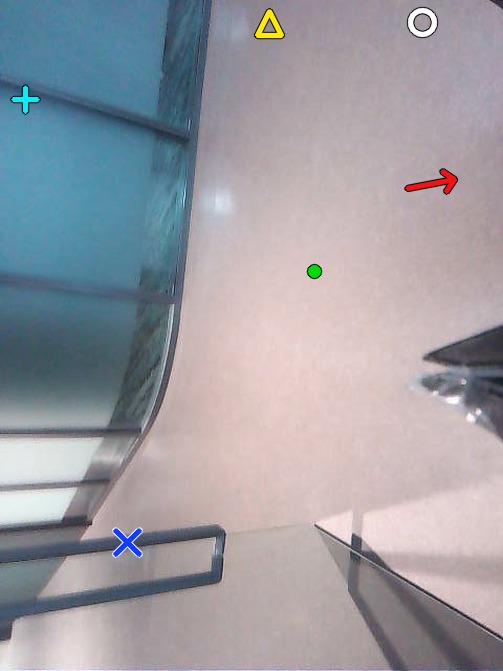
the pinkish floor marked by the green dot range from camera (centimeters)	153
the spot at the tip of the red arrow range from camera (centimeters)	109
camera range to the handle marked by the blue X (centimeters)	107
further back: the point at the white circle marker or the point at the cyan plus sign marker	point at the cyan plus sign marker
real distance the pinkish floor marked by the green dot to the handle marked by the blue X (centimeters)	94
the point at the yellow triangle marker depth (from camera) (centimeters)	201
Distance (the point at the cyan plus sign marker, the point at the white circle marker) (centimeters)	180
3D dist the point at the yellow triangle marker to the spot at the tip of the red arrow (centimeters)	137
